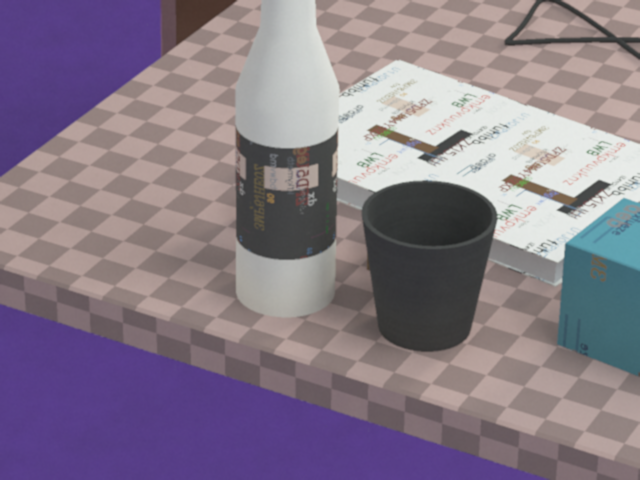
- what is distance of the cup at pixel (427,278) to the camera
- about 1.39 m
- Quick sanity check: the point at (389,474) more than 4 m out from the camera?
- no
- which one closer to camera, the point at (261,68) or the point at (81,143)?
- the point at (261,68)
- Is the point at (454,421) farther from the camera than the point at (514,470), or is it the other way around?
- the point at (514,470)
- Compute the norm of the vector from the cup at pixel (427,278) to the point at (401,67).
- about 0.34 m
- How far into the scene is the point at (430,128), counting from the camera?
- about 1.63 m
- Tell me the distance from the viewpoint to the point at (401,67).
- about 1.70 m
